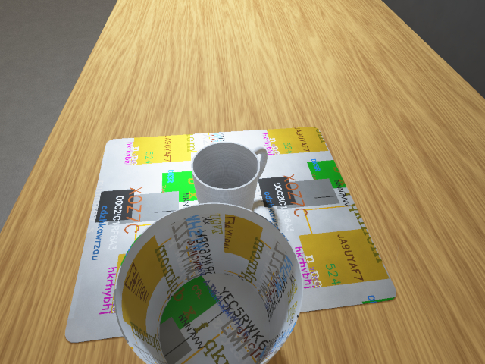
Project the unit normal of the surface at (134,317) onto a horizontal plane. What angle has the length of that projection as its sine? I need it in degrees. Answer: 83
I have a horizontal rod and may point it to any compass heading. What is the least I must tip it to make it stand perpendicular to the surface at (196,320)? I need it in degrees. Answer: 90
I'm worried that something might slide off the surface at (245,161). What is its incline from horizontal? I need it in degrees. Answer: 87
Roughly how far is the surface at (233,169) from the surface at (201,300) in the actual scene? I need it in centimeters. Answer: 17.3
